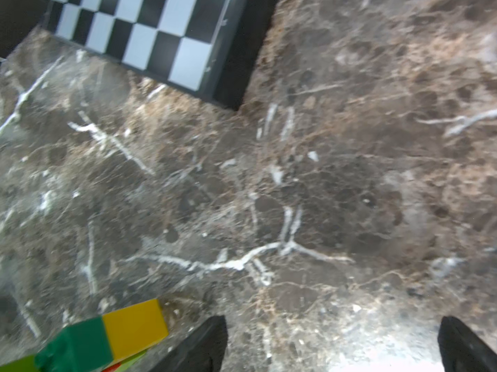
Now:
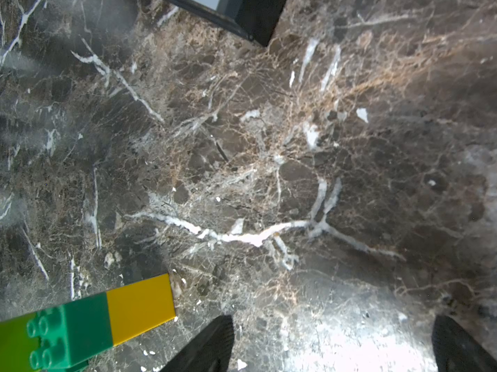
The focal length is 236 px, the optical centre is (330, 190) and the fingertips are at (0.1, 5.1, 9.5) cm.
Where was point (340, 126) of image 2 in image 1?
[298, 165]
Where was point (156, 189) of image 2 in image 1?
[148, 233]
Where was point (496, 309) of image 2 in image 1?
[420, 289]
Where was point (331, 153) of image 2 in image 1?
[292, 186]
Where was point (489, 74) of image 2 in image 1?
[393, 121]
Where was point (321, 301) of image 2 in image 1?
[294, 307]
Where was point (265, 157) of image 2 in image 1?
[241, 195]
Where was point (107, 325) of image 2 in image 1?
[107, 345]
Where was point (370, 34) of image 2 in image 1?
[312, 98]
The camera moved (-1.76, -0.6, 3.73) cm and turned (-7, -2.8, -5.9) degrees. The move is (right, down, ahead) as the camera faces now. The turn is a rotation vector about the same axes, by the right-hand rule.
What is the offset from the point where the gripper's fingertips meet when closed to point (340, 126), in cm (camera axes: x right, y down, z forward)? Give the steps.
Match in image 1: (298, 165)
Lens distortion: small
With the camera's turn undone = (298, 165) rotated by (7, 2.8, 5.9) degrees = (313, 133)
Parallax in x = 313 − 340 = -27 px
Pixels from centre = 313 − 330 = -17 px
Depth = (focal length × move right − pixels from centre × move ahead) / parallax = (236 × (-1.76) − (-17) × 3.73) / (-27) = (-415.36 − (-63.41)) / (-27) = -351.95 / (-27) = 13.0 cm
Right of the camera ≈ 0.6 cm
Down from the camera ≈ -3.3 cm
Offset = (right, down, depth) − fingertips = (0.6, -3.3, 13.0) − (0.1, 5.1, 9.5) = (0.5, -8.4, 3.5) cm
Between the fingers? no
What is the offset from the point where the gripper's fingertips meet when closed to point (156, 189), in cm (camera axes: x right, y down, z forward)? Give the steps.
Match in image 1: (148, 233)
Lens distortion: small
With the camera's turn undone = (148, 233) rotated by (7, 2.8, 5.9) degrees = (166, 185)
Parallax in x = 166 − 156 = 10 px
Pixels from centre = 166 − 330 = -164 px
Depth = (focal length × move right − pixels from centre × move ahead) / parallax = (236 × (-1.76) − (-164) × 3.73) / 10 = (-415.36 − (-611.72)) / 10 = 196.36 / 10 = 19.6 cm
Right of the camera = (x − centre x) × depth / focal length = (156 − 330) × 19.6 / 236 = -14.5 cm
Down from the camera = (y − centre y) × depth / focal length = (189 − 190) × 19.6 / 236 = -0.1 cm
Offset = (right, down, depth) − fingertips = (-14.5, -0.1, 19.6) − (0.1, 5.1, 9.5) = (-14.6, -5.2, 10.1) cm
Between the fingers? no
